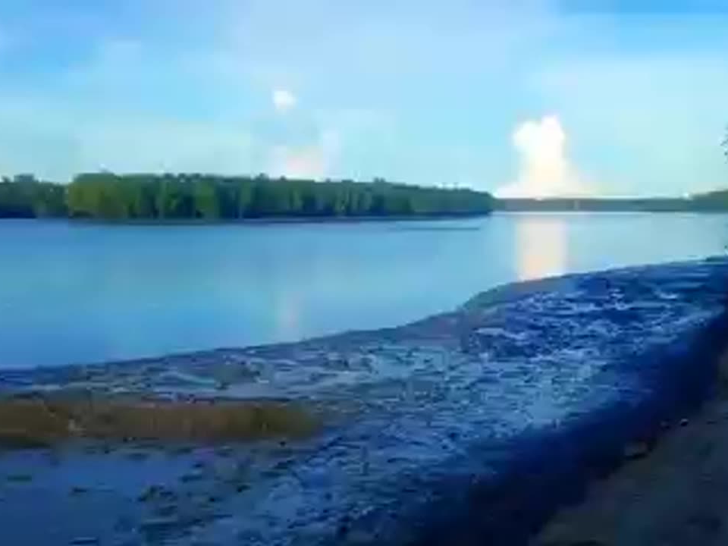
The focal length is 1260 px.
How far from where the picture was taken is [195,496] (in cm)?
1088

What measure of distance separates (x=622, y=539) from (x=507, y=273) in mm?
47010

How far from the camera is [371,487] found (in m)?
11.0

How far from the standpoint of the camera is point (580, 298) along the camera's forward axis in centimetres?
3550

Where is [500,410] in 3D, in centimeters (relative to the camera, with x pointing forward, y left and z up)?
(1526, -166, -167)

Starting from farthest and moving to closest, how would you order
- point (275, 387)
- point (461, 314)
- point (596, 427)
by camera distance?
point (461, 314) > point (275, 387) > point (596, 427)

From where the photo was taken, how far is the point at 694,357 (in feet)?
63.9

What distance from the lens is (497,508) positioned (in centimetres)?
973

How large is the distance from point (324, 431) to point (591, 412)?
309 cm

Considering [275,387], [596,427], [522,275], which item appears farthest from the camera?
[522,275]

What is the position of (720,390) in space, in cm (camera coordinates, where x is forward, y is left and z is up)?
(1519, -432, -143)

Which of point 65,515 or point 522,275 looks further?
point 522,275

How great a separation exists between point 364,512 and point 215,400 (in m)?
6.37

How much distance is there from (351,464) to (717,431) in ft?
11.4

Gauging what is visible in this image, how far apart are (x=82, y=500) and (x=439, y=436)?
4.18 meters

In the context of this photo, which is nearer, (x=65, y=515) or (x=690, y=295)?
(x=65, y=515)

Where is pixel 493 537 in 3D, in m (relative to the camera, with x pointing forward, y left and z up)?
(8.71, -0.89, -1.83)

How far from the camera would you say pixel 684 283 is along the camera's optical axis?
4134 centimetres

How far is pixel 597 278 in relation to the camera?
44.9 m

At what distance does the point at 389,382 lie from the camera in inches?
709

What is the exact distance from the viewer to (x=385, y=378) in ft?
60.6

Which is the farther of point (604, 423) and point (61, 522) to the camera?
point (604, 423)

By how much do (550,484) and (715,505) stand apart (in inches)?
82.2
